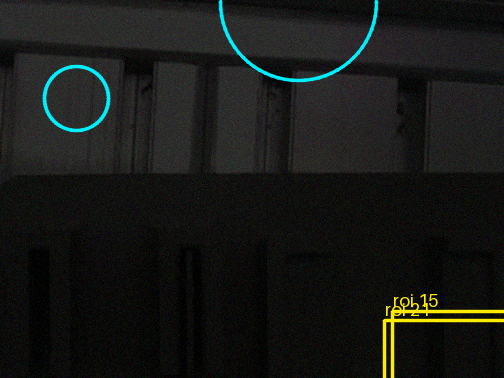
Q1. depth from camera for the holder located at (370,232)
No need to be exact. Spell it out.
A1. nineteen centimetres

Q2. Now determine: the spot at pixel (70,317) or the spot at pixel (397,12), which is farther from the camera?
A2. the spot at pixel (397,12)

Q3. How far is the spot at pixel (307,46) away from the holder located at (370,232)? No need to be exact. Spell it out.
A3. six centimetres

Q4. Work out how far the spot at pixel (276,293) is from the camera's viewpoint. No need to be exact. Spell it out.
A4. eighteen centimetres

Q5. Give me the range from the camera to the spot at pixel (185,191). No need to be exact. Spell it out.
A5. eighteen centimetres

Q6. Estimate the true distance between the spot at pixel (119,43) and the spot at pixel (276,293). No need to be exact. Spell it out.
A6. eight centimetres

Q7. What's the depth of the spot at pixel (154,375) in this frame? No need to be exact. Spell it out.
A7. eighteen centimetres

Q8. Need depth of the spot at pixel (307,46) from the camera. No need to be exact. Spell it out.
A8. twenty centimetres

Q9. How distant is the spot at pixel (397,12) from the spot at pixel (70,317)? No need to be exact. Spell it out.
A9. thirteen centimetres

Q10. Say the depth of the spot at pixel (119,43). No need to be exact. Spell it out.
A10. nineteen centimetres

